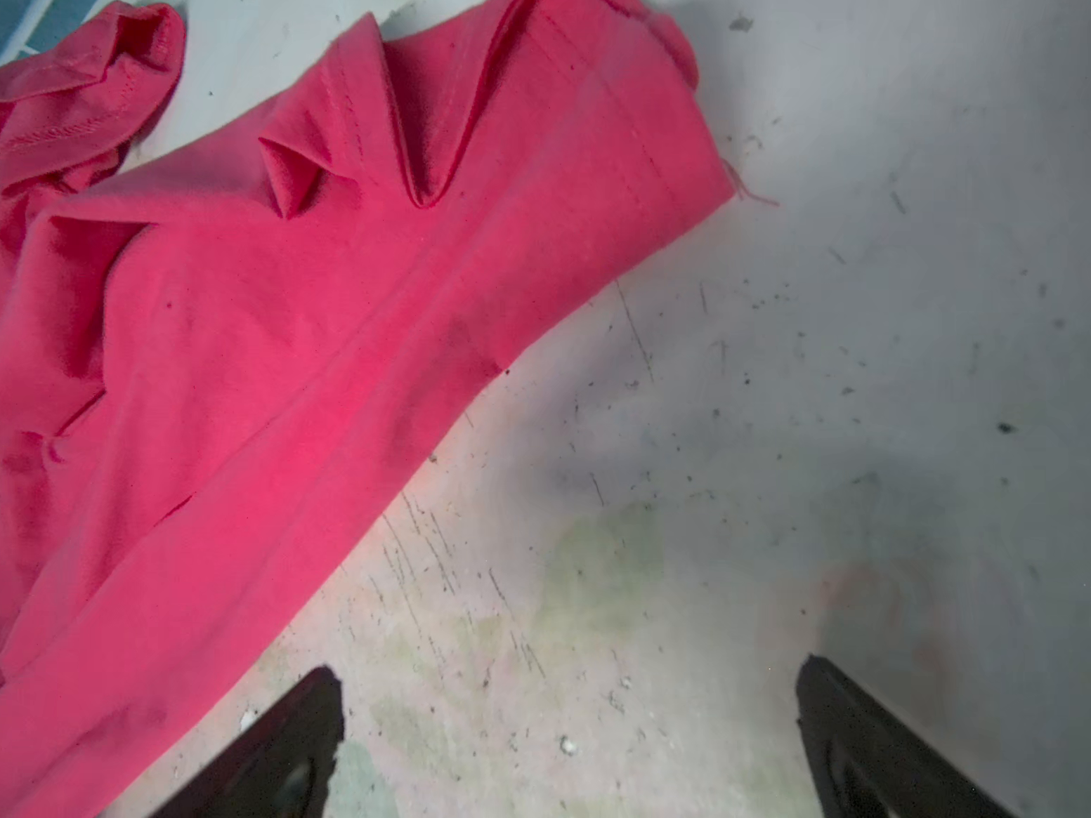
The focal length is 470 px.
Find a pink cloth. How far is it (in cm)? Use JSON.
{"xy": [268, 307], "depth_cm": 17.2}
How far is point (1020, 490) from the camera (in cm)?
9.2
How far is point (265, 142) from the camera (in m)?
0.146
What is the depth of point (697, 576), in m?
0.118
